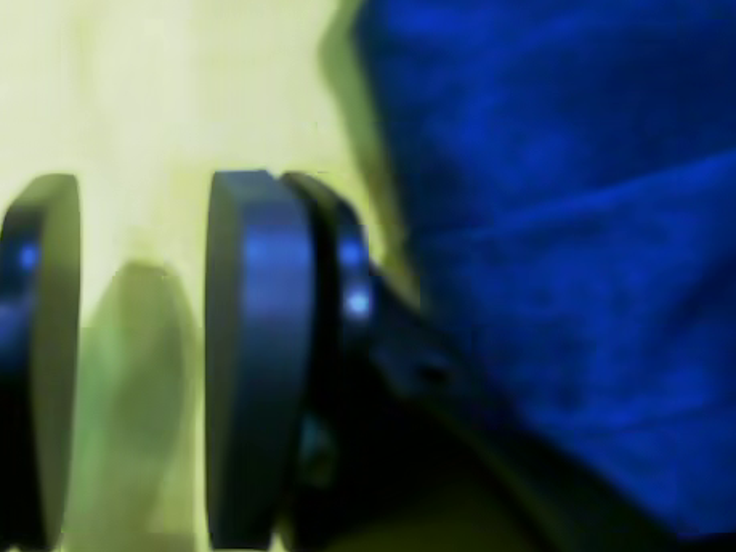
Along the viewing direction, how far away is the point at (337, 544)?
about 9.6 cm
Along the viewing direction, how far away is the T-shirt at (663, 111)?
about 16.2 cm
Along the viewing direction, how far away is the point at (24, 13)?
about 13.0 cm
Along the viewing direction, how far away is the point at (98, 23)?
about 13.5 cm
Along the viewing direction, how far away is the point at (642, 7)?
about 16.3 cm
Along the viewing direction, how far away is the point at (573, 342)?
about 14.6 cm
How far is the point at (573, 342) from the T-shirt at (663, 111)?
about 4.5 cm
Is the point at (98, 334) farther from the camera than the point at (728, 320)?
no
